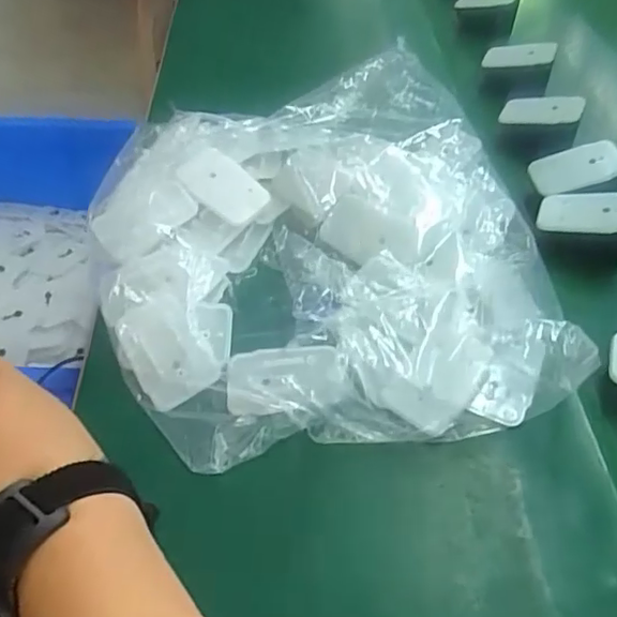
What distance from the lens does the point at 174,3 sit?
1406 millimetres

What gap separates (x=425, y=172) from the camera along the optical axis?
0.445 m

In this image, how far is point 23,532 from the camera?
0.255 metres

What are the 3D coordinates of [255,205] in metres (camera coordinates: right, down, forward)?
(-0.039, -0.077, 0.454)

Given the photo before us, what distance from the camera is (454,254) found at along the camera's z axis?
1.332 ft

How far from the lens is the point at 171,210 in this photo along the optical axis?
437 millimetres

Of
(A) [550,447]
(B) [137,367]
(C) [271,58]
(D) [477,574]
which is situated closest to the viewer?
(D) [477,574]

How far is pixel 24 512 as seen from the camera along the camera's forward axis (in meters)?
0.260

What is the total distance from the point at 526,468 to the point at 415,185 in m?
0.209

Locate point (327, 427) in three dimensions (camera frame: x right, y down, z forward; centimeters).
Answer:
(1.1, 6.5, 34.1)

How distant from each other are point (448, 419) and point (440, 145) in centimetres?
21.3

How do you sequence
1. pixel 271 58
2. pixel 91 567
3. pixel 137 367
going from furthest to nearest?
pixel 271 58, pixel 137 367, pixel 91 567

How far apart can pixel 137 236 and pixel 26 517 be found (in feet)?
0.718

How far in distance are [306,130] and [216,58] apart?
1107mm

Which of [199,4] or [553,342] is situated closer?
[553,342]

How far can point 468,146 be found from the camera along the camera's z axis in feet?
1.485

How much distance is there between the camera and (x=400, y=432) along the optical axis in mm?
341

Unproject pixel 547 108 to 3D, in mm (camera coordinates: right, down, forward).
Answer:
(205, -171, 508)

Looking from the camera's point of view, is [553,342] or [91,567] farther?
[553,342]

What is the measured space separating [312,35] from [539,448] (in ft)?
3.488

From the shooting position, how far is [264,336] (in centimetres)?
39.8

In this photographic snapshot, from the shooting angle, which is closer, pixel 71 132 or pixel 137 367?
pixel 137 367

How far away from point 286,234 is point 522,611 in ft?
0.909
